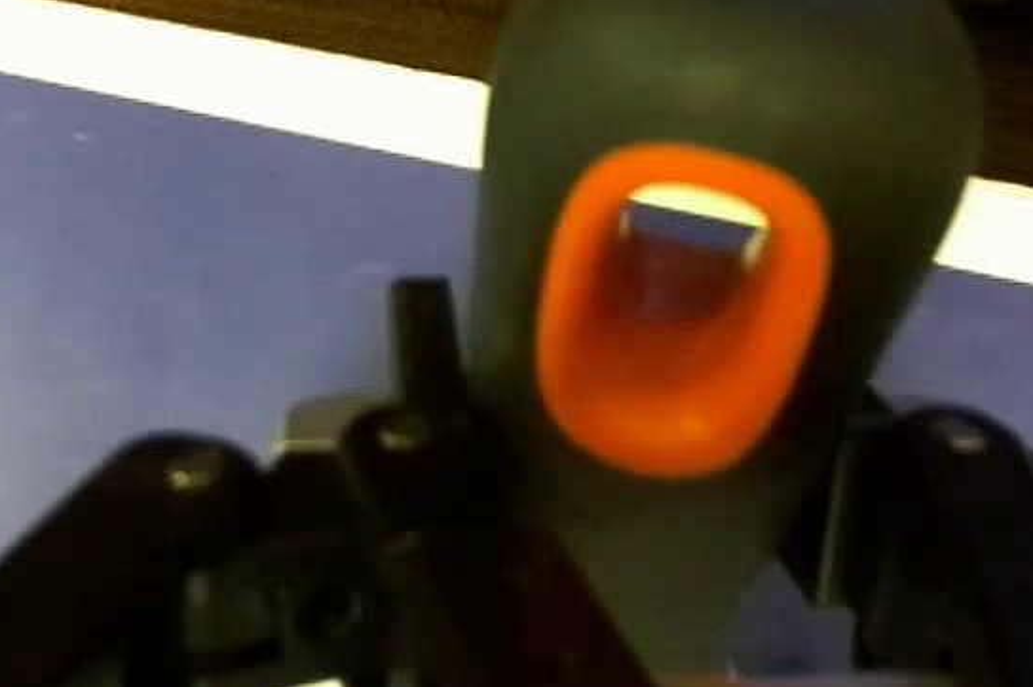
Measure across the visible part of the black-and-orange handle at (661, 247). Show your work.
Real size ≈ 3.7 cm
Opposite edges: (484, 157), (878, 359)
Apparent size = √((878 − 484)² + (359 − 157)²) = 443 px
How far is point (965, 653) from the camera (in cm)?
9.4
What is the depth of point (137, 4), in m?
1.291
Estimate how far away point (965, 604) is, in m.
0.097
